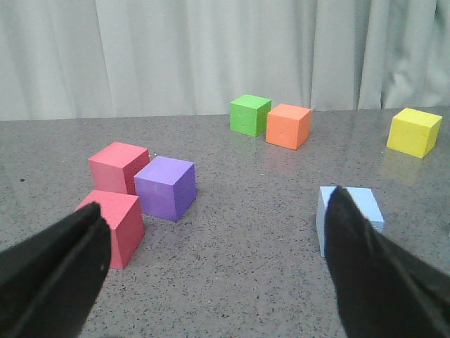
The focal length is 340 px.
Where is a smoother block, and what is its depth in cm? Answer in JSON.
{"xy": [288, 121], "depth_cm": 61.3}
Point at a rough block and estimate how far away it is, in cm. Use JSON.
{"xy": [119, 208], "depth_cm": 39.5}
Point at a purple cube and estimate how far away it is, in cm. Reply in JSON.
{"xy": [166, 190], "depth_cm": 44.2}
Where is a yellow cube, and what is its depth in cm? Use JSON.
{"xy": [415, 128], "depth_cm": 58.5}
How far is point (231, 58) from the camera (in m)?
0.737
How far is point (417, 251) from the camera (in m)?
0.409
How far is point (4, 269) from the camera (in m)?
0.065
